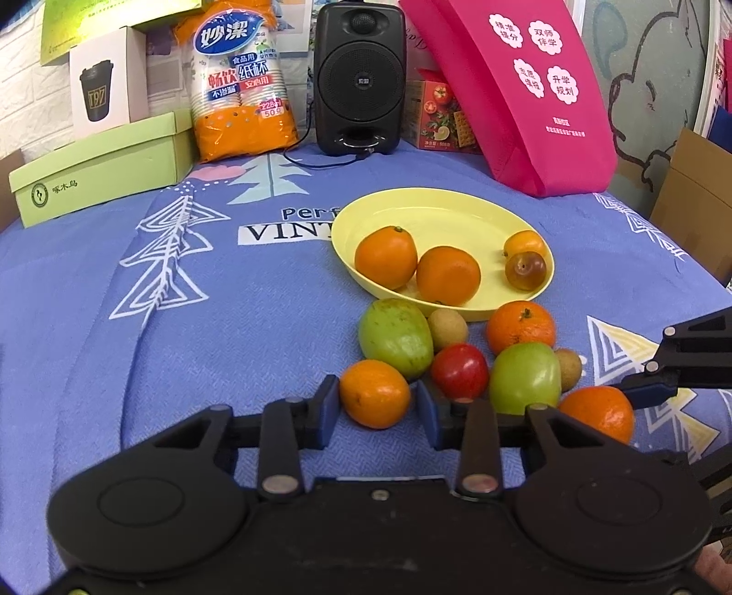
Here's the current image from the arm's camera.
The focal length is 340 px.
The pale green cardboard box @ [100, 169] is more remote from the camera than the blue patterned tablecloth @ [219, 330] by 0.108 m.
Seen from the camera, of the oval yellow plastic plate @ [457, 214] and the red tomato @ [460, 370] the further one is the oval yellow plastic plate.
The camera is separated from the pink fabric bag @ [517, 92] by 0.378 m.
The camera's distance to the small yellow-orange fruit @ [525, 242] comes out to 0.256 m.
Along the camera's viewing axis, the brownish plum-like fruit @ [525, 270] is 0.235 m out.
